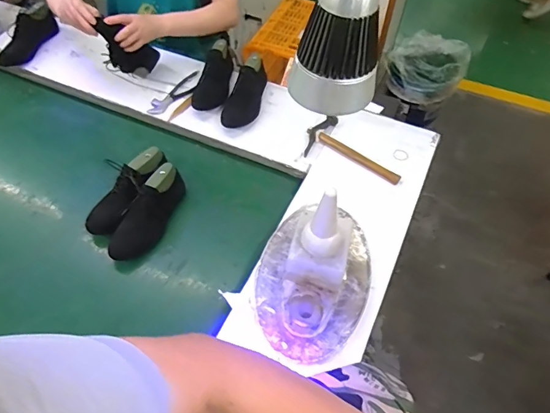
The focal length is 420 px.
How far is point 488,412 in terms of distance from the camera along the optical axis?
1.406m

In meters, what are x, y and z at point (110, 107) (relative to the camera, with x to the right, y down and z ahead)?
(-0.461, -0.275, 1.142)

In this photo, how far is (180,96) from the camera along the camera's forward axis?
43.81 inches

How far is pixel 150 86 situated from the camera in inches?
44.94

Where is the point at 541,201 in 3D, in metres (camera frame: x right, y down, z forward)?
(1.120, -0.022, 1.839)

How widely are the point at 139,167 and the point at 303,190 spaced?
1.238 ft

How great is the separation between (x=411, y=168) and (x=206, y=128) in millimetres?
507

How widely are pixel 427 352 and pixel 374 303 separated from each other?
0.866 metres

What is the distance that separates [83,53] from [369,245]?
0.997m

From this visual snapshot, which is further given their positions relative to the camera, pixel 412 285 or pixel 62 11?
pixel 412 285

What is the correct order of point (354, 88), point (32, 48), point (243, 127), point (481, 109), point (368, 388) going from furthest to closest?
point (481, 109) > point (32, 48) > point (243, 127) > point (368, 388) > point (354, 88)

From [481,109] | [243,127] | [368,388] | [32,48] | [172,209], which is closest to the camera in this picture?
[368,388]

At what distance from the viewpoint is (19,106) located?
1.219 m

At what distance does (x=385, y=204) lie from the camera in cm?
91.9

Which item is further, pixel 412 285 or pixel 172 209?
pixel 412 285

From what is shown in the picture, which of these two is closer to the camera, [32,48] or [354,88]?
[354,88]

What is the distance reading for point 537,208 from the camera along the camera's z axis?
183.5 centimetres

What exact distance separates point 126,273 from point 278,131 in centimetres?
48.7

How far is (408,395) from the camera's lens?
26.85 inches

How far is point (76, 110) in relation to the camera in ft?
3.824

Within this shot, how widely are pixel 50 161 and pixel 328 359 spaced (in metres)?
0.866

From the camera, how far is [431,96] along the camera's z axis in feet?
6.185

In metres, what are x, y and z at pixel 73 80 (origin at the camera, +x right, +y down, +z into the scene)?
(-0.594, -0.369, 1.198)
